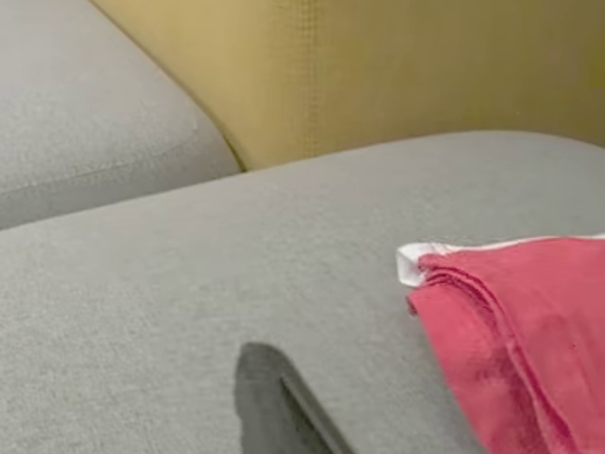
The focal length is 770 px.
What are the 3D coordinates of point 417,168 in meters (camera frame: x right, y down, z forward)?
(0.066, -0.034, 0.513)

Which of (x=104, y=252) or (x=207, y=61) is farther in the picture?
(x=207, y=61)

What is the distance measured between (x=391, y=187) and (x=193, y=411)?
0.226m

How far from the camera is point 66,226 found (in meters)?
0.463

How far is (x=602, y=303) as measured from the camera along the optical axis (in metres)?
0.286

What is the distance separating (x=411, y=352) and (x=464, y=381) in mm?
57

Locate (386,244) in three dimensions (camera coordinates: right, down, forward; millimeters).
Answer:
(40, 10, 415)

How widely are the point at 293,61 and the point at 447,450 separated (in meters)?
0.411

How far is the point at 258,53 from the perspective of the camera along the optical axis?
662 millimetres

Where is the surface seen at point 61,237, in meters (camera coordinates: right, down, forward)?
(-0.141, 0.004, 0.448)

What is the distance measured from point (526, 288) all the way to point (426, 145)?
11.05 inches

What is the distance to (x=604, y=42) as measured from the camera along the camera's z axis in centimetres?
70.9

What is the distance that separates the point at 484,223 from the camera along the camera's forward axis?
43.8 cm

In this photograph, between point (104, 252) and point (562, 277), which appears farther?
point (104, 252)

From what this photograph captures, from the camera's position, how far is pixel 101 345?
334 mm

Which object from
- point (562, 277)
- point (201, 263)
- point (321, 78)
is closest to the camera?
point (562, 277)

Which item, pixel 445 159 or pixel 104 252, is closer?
pixel 104 252

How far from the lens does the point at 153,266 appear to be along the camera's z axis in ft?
1.318

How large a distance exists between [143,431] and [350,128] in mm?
405

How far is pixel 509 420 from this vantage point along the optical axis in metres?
0.277

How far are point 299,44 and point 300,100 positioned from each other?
44 mm

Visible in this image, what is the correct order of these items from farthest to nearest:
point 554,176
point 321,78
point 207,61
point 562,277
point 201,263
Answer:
point 207,61
point 321,78
point 554,176
point 201,263
point 562,277

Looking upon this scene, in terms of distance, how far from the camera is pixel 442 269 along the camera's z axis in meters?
0.308
